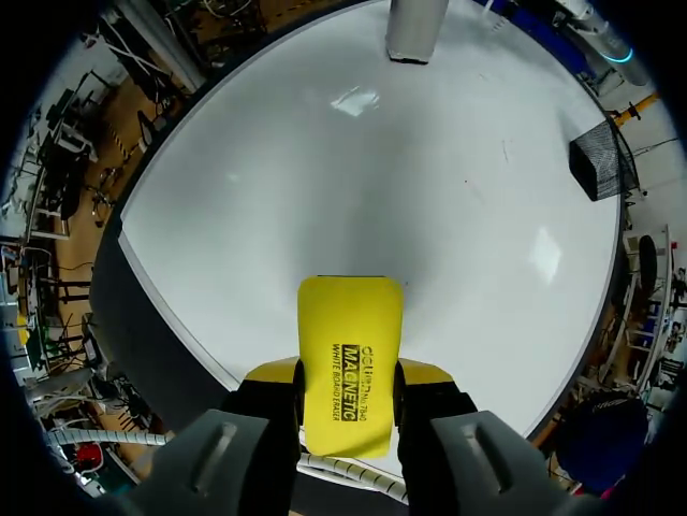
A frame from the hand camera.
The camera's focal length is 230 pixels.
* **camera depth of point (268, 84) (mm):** 176
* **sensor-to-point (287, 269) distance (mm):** 168
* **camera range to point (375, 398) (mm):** 88
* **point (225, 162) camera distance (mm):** 172
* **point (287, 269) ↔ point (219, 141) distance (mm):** 149
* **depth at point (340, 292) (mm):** 95
